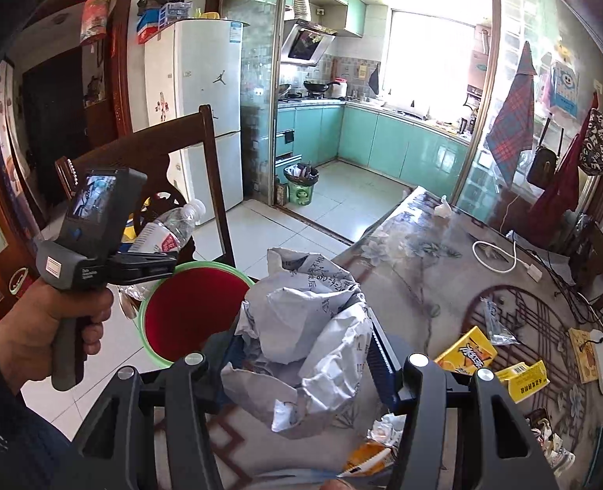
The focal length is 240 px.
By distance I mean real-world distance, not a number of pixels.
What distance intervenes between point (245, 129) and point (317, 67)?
5.483 feet

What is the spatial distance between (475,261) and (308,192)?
158.2 cm

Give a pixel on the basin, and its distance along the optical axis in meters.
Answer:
(187, 307), 0.499 meters

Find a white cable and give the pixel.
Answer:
(496, 257)

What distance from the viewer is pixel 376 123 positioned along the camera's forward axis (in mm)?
2330

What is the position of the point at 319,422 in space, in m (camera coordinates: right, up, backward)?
(0.006, -0.059, -0.065)

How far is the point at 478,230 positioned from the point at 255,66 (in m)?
1.669

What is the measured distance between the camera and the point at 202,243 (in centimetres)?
154.0

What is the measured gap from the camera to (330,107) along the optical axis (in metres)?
2.252

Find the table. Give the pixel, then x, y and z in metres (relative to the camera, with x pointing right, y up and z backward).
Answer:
(421, 265), at (0.220, -0.036, -0.403)

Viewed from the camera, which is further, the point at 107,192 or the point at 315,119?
the point at 315,119

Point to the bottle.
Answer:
[167,233]

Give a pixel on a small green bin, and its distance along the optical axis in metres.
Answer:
(301, 187), 1.843 metres

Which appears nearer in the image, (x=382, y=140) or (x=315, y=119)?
(x=315, y=119)

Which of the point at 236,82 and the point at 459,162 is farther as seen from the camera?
the point at 459,162

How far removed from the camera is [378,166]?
2.598 meters

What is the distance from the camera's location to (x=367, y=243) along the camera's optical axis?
1.433 ft

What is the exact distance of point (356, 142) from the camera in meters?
2.607

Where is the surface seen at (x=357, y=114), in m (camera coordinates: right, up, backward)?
(0.632, 1.485, -2.406)

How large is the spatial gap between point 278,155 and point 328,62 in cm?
184.0

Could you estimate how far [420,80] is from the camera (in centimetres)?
209.7

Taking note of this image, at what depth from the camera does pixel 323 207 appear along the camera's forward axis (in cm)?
196.5
